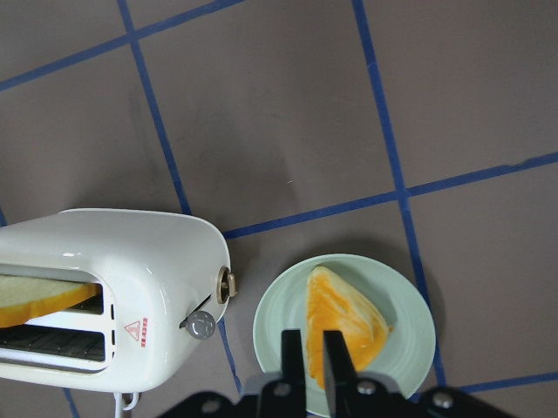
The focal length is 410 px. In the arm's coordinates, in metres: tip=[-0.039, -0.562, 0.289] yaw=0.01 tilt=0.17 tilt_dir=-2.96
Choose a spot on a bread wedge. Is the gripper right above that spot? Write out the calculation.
Bread wedge: pixel (344, 321)
Going straight down, the gripper lands at: (336, 224)
Offset right in the picture ≈ 0.009 m
Offset up in the picture ≈ -0.095 m
Picture right, in the arm's axes = (cos(yaw), sin(yaw)) = (cos(0.01), sin(0.01)) = (1.000, 0.010)
Picture up, in the arm's axes = (-sin(yaw), cos(yaw)) = (-0.010, 1.000)
Move = offset right * picture right + offset up * picture up = 0.009 * (1.000, 0.010) + (-0.095) * (-0.010, 1.000) = (0.010, -0.095) m
Goal = tip + move = (-0.039, -0.562) + (0.010, -0.095) = (-0.029, -0.657) m
Length of the move = sqrt(0.010^2 + (-0.095)^2) = 0.096 m
Lined up (within 0.02 m)? 0.096 >= 0.02, so no
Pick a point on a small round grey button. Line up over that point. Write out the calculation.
Small round grey button: pixel (201, 324)
Going straight down, the gripper lands at: (336, 224)
Offset right in the picture ≈ -0.105 m
Offset up in the picture ≈ -0.058 m
Picture right, in the arm's axes = (cos(yaw), sin(yaw)) = (cos(0.01), sin(0.01)) = (1.000, 0.010)
Picture up, in the arm's axes = (-sin(yaw), cos(yaw)) = (-0.010, 1.000)
Move = offset right * picture right + offset up * picture up = -0.105 * (1.000, 0.010) + (-0.058) * (-0.010, 1.000) = (-0.104, -0.059) m
Goal = tip + move = (-0.039, -0.562) + (-0.104, -0.059) = (-0.143, -0.621) m
Length of the move = sqrt((-0.104)^2 + (-0.059)^2) = 0.120 m
Lined up to begin with (within 0.02 m)? 0.120 >= 0.02, so no
